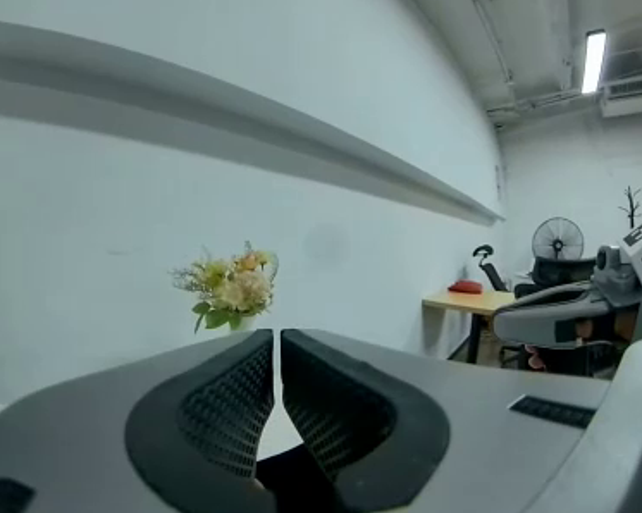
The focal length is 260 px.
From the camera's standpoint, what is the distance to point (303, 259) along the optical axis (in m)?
0.92

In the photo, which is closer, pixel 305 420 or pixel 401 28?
pixel 305 420

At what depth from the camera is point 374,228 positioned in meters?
1.22

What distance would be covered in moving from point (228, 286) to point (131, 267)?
12.03 inches

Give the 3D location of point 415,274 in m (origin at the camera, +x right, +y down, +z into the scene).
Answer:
(0.563, 0.116, 1.572)

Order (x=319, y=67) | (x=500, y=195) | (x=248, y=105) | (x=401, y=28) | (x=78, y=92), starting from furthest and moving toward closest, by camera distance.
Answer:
(x=500, y=195), (x=401, y=28), (x=319, y=67), (x=248, y=105), (x=78, y=92)

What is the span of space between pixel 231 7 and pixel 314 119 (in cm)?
40.7

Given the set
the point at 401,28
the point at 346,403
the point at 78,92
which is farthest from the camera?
the point at 401,28

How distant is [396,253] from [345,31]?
1.07 metres

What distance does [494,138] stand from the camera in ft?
11.05

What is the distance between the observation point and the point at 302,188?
884 millimetres

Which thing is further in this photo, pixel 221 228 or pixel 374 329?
pixel 374 329

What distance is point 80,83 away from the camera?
357mm

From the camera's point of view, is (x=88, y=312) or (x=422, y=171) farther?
(x=422, y=171)

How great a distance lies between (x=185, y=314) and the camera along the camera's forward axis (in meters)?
0.63

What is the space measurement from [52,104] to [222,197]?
0.50 metres

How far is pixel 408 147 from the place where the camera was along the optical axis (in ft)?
3.83

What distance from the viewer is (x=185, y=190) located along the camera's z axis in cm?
59.6

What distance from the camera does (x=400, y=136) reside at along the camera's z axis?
43.56 inches

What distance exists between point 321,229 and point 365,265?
0.33m

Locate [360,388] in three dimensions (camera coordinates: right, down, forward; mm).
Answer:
(12, 37, 72)

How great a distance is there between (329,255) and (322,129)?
46.4 cm

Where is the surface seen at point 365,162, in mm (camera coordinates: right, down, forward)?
(215, -422, 1148)
